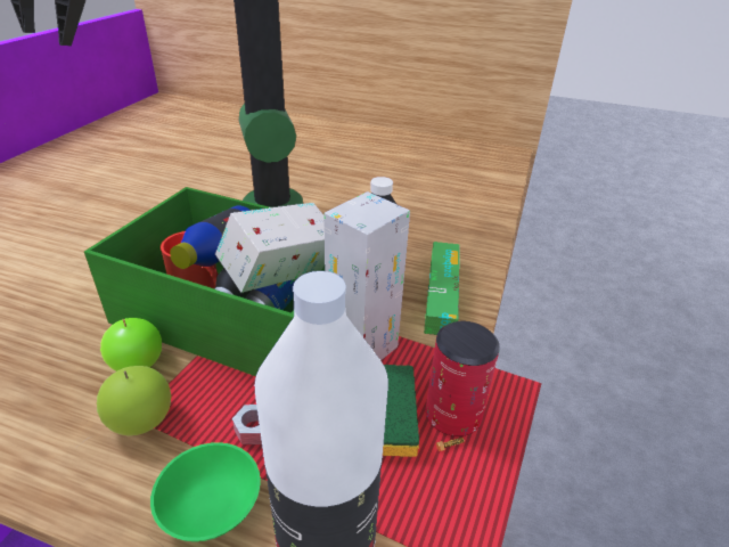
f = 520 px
<question>Please compute the straight-line distance between the box near 442,287 and the can near 460,377.</question>
<answer>24.6 centimetres</answer>
<question>depth from camera for the bottle near 322,423</question>
<answer>31.1 centimetres</answer>
<question>How far off is the box near 442,287 from whoever took this picture?</question>
<answer>76.4 centimetres</answer>
<question>Quick check: how far is the bowl near 205,491 from the bottle near 322,423?</question>
<answer>28.7 centimetres</answer>
<question>Estimate the camera's range to the spot at 269,393.</question>
<answer>32.3 centimetres</answer>
<question>I'm trying to figure out how much farther back the spot at 350,153 is than the bowl near 205,491. Any idea?</question>
<answer>70.5 centimetres</answer>
<question>How far is the can near 460,377 from where the picture was taken?</question>
<answer>53.4 centimetres</answer>
